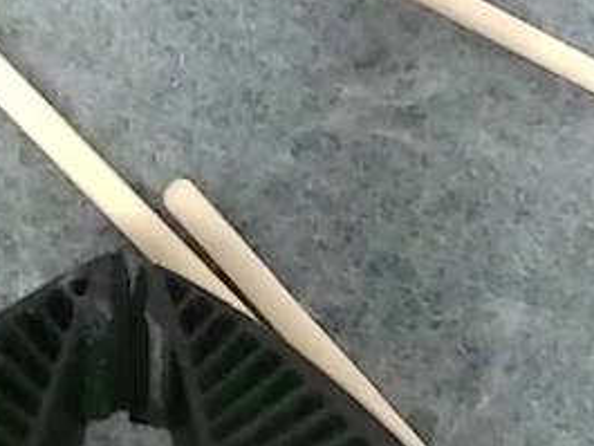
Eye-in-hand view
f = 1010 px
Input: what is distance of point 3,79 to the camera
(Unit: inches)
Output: 5.9 inches
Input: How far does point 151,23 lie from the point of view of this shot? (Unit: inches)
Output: 6.4 inches
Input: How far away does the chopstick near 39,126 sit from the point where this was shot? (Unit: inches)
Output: 5.9 inches
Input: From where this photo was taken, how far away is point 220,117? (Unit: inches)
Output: 6.6 inches
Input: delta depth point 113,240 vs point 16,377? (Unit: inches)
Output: 2.0 inches
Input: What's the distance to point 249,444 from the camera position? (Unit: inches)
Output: 4.0 inches
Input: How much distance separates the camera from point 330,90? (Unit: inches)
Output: 6.9 inches
